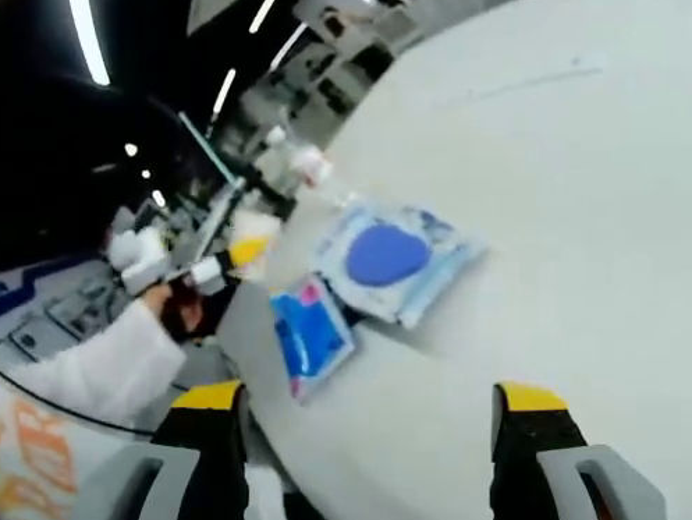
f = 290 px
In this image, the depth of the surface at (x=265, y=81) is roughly three hundred eighty-five centimetres.
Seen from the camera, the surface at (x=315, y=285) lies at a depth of thirty-four centimetres.
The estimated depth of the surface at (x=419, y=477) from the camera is seventeen centimetres.
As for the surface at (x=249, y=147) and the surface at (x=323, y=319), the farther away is the surface at (x=249, y=147).
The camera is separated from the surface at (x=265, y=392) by thirty-eight centimetres.
